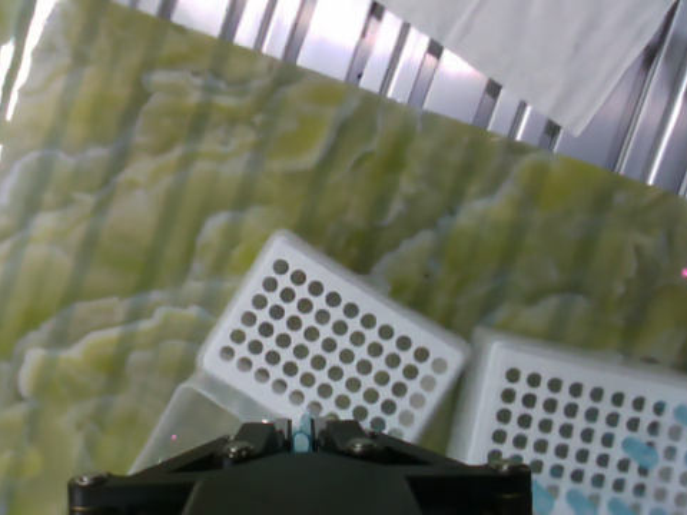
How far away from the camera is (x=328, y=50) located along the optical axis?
37.7cm

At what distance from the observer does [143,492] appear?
0.113 meters

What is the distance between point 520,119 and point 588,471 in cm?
19.2

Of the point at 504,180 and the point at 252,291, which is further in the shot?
the point at 504,180

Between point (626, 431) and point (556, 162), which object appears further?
point (556, 162)

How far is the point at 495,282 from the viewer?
378mm

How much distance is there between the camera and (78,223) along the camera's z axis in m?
0.377

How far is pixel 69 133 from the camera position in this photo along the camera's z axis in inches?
14.78

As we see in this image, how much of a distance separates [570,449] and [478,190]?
0.147 metres

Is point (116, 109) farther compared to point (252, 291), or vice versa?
point (116, 109)

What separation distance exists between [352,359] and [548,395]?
0.096 metres

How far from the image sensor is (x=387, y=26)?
376 mm

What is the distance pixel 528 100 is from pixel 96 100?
0.252 m

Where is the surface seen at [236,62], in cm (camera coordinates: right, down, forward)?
(-6.2, -11.4, 37.5)

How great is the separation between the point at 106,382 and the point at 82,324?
0.038 m

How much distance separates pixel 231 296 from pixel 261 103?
0.115m

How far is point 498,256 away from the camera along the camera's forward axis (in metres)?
0.378

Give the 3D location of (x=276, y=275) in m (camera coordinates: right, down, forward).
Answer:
(-0.033, 0.009, 0.321)

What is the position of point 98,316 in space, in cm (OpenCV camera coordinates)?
(-14.6, 3.5, 37.8)

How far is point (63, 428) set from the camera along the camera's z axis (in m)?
0.380

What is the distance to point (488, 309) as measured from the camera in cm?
37.9
